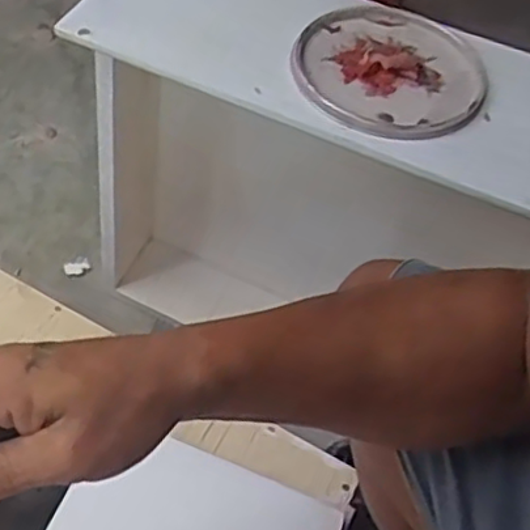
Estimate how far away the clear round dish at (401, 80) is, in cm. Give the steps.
Opposite edges: (294, 42), (483, 105)
Physical size ≈ 16.1 cm
Size in the image = √((483 − 294)² + (105 − 42)²) = 199 px
Focal length ≈ 770 px
Depth = focal length × physical size / size in the image = 770 × 16.1 / 199 = 62.3 cm
